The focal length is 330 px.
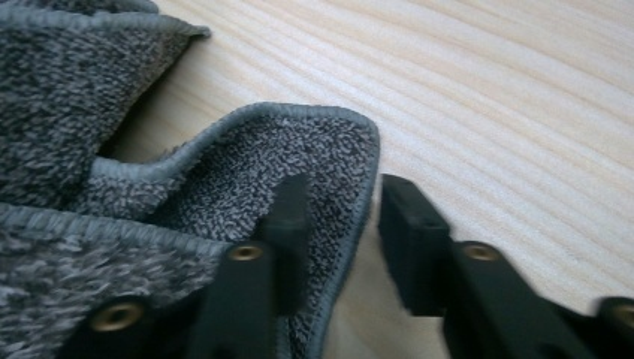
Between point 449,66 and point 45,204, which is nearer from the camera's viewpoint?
point 45,204

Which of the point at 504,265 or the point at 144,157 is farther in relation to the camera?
the point at 144,157

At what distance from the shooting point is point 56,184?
3.26 inches

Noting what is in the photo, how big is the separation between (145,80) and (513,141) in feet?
0.431

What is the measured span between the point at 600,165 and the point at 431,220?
91 mm

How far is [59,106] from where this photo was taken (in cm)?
8.3

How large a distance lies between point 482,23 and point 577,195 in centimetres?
8.0

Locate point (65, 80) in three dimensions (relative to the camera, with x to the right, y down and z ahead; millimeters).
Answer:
(-65, -26, 84)

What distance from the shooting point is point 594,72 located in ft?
0.418

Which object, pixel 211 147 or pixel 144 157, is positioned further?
pixel 144 157

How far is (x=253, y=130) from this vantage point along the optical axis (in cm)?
10.7

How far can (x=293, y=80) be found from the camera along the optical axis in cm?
13.6

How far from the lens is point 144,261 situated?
0.272 ft

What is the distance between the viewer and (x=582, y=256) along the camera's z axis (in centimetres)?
10.7

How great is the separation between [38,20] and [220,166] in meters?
0.057

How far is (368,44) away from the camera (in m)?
0.139

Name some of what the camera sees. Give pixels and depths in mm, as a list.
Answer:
- towel (226, 171): 101 mm

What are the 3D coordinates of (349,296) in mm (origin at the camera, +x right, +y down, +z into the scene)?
(11, 39, 108)
